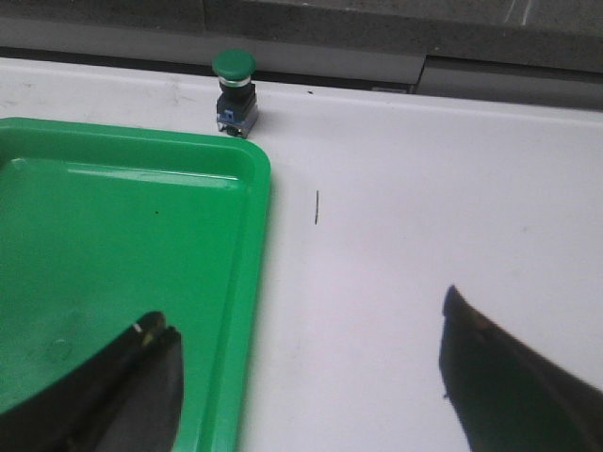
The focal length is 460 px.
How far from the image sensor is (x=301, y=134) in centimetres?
46.6

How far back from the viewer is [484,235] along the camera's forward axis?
407 mm

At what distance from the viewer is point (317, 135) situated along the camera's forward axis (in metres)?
0.467

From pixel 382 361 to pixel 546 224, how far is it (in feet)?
0.678

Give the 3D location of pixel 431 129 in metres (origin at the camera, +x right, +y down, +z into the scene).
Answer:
(0.138, -0.089, 0.483)

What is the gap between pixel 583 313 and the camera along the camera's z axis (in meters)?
0.368

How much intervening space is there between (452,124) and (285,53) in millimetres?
191

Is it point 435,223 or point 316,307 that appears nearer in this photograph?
point 316,307

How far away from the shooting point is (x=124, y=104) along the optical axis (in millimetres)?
471

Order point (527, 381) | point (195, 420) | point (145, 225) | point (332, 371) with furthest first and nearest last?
point (145, 225), point (332, 371), point (195, 420), point (527, 381)

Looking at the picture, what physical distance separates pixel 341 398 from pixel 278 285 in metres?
0.095

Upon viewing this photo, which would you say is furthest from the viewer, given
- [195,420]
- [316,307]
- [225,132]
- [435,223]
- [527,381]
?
[225,132]

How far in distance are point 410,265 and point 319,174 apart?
11.9 centimetres

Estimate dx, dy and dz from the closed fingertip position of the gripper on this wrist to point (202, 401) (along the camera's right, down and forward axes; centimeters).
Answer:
(-6.6, 9.1, 19.0)

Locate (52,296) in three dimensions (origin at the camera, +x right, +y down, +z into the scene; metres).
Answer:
(-0.181, 0.060, 0.344)

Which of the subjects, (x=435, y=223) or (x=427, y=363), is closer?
(x=427, y=363)

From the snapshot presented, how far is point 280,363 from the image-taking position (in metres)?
0.328

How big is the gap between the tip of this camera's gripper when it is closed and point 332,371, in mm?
226

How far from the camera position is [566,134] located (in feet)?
1.617

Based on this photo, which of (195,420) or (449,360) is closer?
(449,360)

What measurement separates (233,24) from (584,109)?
39.7cm

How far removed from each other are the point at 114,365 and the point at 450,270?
1.113 feet

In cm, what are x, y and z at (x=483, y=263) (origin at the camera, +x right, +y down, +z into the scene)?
(15.5, 4.0, 39.0)

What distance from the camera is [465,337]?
3.85 inches

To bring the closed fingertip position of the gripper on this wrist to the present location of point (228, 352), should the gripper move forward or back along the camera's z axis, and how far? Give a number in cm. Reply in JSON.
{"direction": "forward", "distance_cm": 18.4}

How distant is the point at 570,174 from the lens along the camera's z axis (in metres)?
0.458

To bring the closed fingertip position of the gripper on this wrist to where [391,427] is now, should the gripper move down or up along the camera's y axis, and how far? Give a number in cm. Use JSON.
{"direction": "down", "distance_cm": 10.8}
